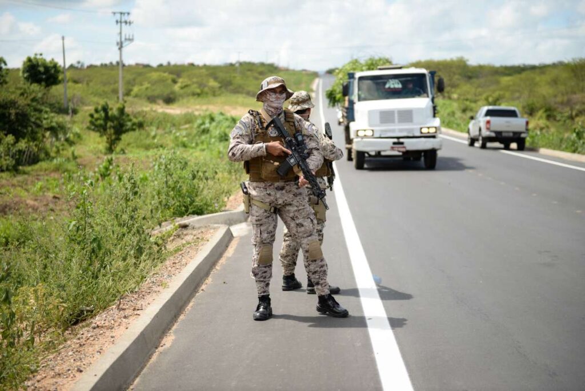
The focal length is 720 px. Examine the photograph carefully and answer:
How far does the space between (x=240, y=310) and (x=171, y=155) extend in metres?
6.72

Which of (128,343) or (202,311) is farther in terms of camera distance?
(202,311)

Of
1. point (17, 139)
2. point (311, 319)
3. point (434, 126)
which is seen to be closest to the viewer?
point (311, 319)

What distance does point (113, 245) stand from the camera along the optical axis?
8.00 m

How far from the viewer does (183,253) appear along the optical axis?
8.46 m

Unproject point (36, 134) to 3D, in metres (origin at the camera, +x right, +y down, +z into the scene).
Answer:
(-8.50, -2.02, 23.83)

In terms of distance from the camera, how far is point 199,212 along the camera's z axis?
11.6 m

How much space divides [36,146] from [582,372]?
21.6 meters

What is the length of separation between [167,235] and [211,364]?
466 cm

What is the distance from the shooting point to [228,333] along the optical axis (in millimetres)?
5703

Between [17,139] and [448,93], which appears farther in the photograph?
[448,93]

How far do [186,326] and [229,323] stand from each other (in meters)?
0.35

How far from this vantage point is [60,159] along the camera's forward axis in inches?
873

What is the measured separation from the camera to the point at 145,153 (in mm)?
25750

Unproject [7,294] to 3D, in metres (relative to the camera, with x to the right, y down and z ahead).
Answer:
(-1.90, 0.66, 4.80)

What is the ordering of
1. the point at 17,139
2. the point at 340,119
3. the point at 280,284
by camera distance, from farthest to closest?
the point at 340,119 > the point at 17,139 > the point at 280,284

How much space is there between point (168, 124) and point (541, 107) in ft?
76.9

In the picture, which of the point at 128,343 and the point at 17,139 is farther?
the point at 17,139

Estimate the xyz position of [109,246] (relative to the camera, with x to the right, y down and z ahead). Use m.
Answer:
(-1.99, 0.55, 7.85)

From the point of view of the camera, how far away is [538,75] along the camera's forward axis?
215 feet

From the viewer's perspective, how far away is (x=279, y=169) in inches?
229

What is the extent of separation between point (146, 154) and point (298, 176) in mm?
19601

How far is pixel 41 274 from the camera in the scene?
6.92 meters
